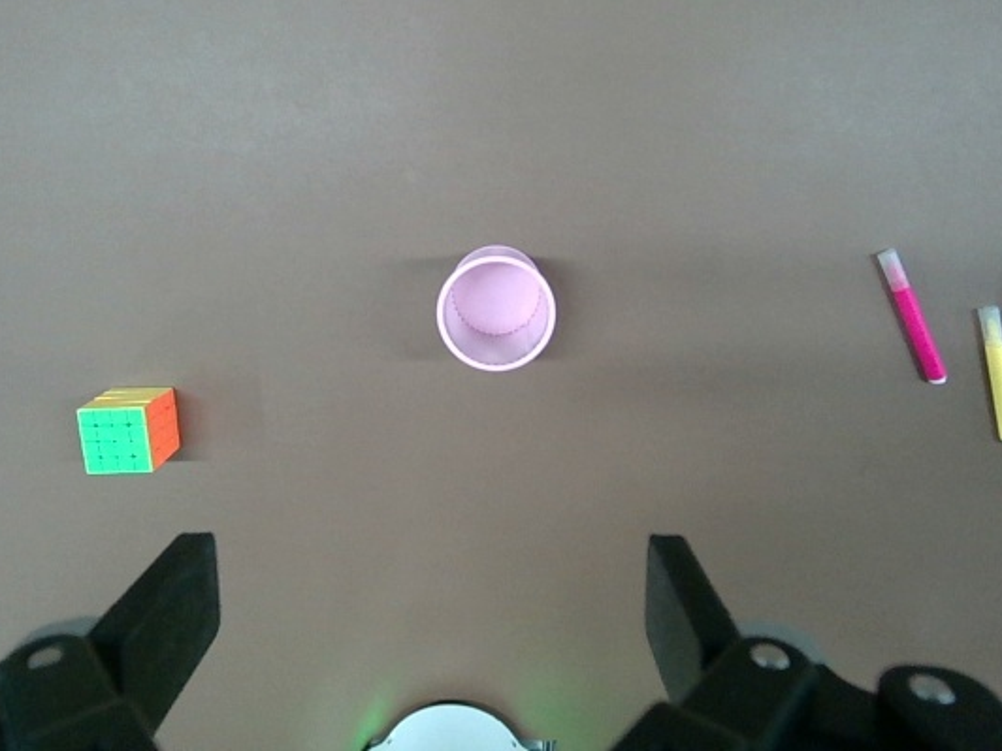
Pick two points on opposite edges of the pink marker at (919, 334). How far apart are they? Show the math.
Actual span: about 12.9 cm
Endpoints: (887, 251), (939, 383)
Span in pixels = sqrt((939 - 887)^2 + (383 - 251)^2) = 142 px
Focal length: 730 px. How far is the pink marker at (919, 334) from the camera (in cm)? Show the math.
Distance from the camera = focal length * actual span / span in pixels = 730 * 12.9 / 142 = 66.3 cm
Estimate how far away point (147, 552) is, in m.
0.71
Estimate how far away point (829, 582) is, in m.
0.70
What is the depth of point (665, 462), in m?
0.68
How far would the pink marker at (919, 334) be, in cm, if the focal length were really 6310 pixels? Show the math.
Distance from the camera = focal length * actual span / span in pixels = 6310 * 12.9 / 142 = 573.2 cm
